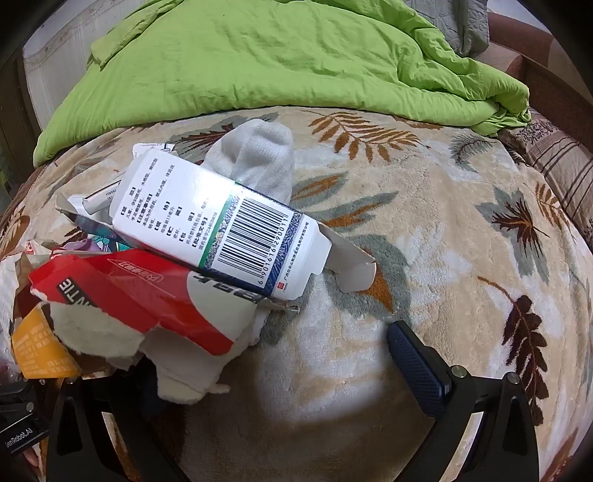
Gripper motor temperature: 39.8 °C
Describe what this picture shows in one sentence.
A gripper is over a bed where a torn red packet, an opened white box with a barcode and a pale sock-like cloth lie in a pile on a patterned blanket, with a green cover behind them.
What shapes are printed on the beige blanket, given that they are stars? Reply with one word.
Leaves
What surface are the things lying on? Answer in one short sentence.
They are lying on a bed covered with a beige patterned blanket.
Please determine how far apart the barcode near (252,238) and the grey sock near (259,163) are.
5.3 centimetres
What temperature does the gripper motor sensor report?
39.8 °C
